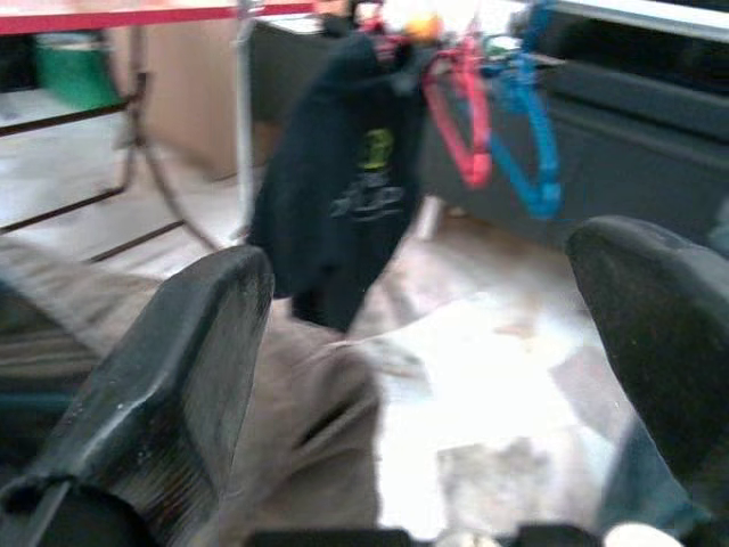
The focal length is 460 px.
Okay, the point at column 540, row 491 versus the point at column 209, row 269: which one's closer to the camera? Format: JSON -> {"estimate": "point at column 209, row 269"}
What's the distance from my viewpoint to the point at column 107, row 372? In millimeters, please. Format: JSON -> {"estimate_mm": 62}
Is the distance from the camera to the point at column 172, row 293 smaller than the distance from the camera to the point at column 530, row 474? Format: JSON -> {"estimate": true}
